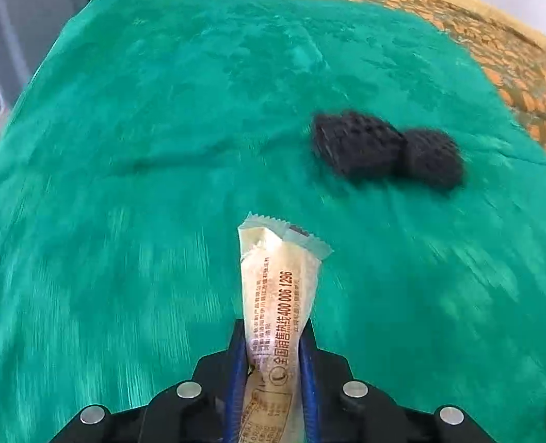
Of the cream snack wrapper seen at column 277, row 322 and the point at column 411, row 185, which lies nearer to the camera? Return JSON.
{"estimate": "cream snack wrapper seen at column 277, row 322"}

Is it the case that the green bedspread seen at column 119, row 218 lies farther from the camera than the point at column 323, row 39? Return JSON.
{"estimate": false}

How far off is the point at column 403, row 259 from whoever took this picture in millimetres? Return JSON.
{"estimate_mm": 185}

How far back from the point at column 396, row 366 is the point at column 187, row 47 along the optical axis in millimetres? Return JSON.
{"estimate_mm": 185}

